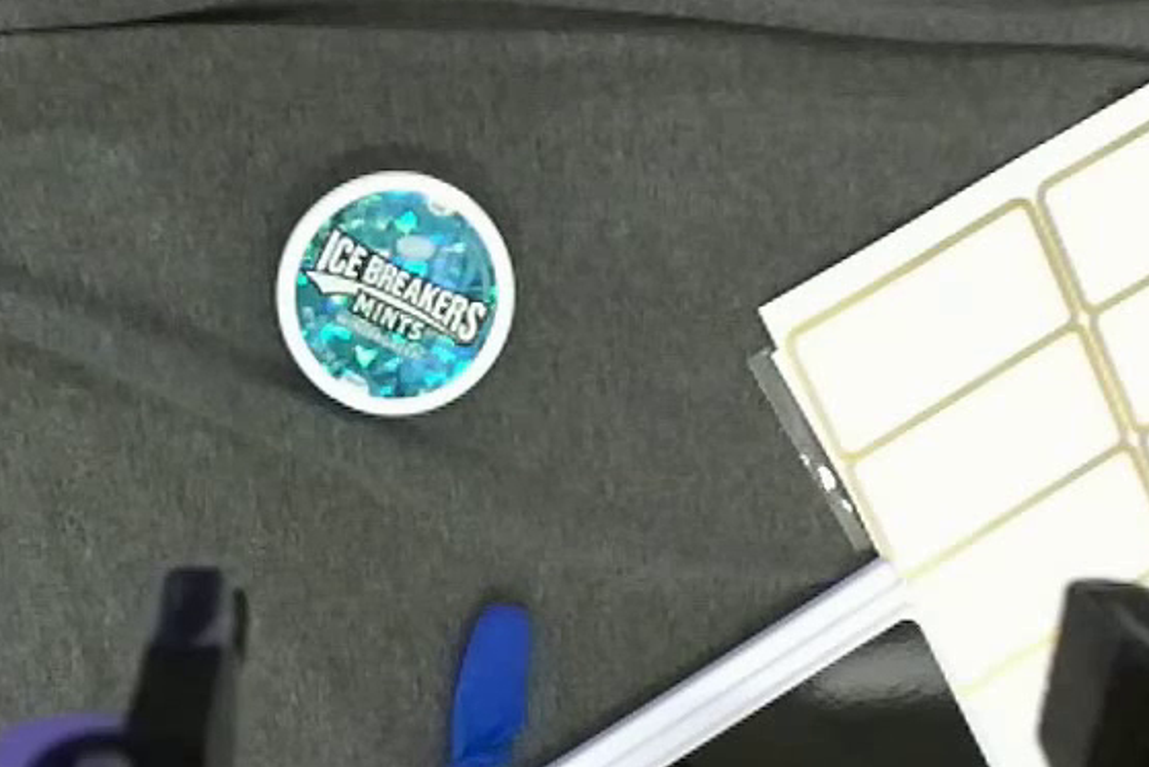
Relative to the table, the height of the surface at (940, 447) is 0.0 cm.
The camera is 48.7 cm above the table.
